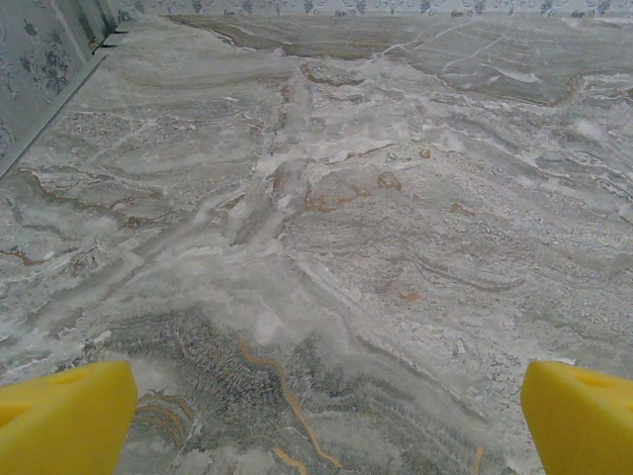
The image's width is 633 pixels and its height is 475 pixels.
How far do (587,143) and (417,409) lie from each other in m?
0.201

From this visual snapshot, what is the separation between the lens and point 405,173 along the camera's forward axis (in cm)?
22.7

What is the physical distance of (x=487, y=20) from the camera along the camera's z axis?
0.348 meters

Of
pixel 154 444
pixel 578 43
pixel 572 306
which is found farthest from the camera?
pixel 578 43

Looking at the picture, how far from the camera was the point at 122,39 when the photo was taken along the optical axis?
1.248 feet

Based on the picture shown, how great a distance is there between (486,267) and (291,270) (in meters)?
0.093

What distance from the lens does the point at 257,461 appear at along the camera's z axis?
0.138m

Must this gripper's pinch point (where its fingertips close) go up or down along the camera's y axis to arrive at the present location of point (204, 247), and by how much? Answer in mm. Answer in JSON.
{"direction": "up", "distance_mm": 30}

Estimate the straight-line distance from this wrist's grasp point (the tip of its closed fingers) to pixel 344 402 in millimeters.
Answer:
64

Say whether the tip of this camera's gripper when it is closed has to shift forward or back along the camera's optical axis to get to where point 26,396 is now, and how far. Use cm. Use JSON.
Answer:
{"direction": "back", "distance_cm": 2.0}

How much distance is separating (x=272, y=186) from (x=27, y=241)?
13.4cm

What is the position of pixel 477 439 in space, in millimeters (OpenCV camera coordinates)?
(57, 73, 140)

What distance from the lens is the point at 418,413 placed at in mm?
146

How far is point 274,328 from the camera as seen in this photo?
6.68 inches

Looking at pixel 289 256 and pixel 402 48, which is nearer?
pixel 289 256

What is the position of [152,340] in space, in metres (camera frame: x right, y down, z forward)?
(-0.073, 0.045, 0.168)

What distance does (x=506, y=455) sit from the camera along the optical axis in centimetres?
13.6

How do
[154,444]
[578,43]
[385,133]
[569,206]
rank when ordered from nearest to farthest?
[154,444]
[569,206]
[385,133]
[578,43]

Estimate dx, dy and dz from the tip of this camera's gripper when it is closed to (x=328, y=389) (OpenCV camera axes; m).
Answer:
(0.002, 0.025, 0.060)

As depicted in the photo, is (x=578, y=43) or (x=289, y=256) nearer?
(x=289, y=256)

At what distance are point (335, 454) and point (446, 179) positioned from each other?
0.508 feet

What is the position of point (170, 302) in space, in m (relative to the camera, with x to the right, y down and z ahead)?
(-0.070, 0.030, 0.179)

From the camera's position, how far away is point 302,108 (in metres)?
0.271

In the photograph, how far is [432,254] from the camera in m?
0.191

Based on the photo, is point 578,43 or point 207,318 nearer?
point 207,318

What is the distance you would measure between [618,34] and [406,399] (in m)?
0.364

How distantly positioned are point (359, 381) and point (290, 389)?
0.091 ft
